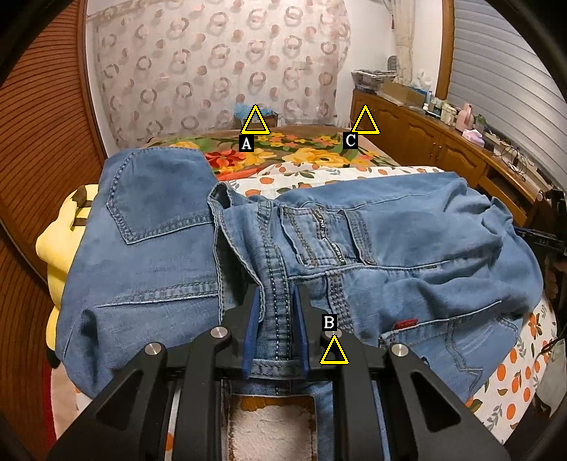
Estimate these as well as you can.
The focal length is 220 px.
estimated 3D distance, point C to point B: 211.3 cm.
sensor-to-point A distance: 151.9 cm.
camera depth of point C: 168.9 cm.
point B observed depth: 7.0 cm.
